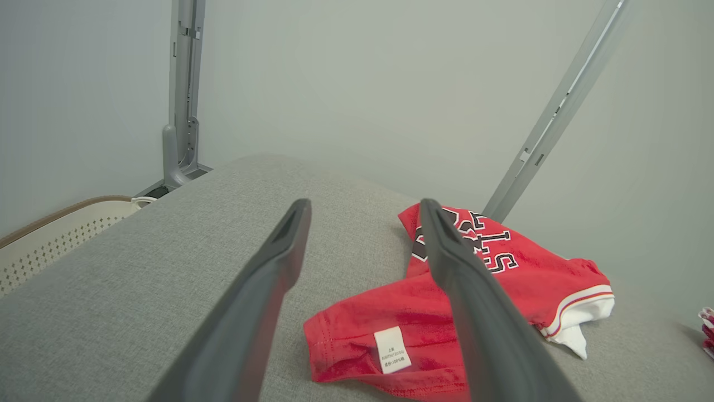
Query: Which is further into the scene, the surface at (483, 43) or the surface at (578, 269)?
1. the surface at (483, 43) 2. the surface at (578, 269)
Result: 1
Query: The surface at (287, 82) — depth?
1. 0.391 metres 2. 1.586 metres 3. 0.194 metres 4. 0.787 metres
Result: 4
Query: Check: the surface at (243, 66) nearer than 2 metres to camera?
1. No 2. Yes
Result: 2
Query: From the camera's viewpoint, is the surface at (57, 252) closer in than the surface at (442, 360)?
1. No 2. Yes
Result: 1
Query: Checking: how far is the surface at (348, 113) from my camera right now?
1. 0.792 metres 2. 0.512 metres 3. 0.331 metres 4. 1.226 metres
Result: 1
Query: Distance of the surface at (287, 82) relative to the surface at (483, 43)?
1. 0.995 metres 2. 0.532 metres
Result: 2
